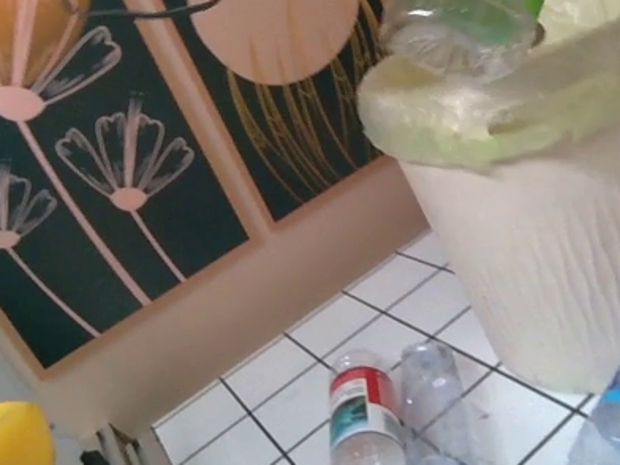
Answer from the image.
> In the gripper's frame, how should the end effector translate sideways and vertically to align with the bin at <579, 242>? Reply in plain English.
Go 16.9 cm right and 15.6 cm down.
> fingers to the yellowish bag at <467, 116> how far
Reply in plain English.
It measures 34.0 cm.
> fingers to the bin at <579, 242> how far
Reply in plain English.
It measures 39.7 cm.
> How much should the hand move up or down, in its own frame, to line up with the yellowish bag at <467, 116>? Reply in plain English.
It's 6.1 cm down.
